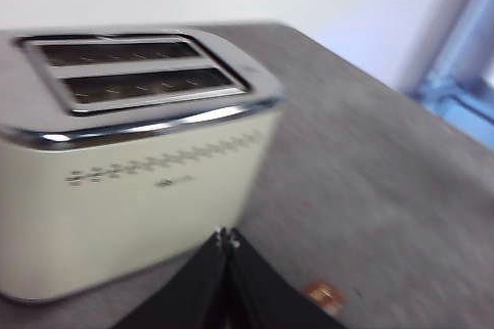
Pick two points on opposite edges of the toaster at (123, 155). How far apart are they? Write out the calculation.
Real size ~ 21.4 cm
Opposite edges: (112, 28), (133, 270)
Size in pixels = sqrt((133 - 112)**2 + (270 - 28)**2) = 243 px
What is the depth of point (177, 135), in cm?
32.9
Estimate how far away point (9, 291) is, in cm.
35.6
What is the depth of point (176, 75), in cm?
38.7
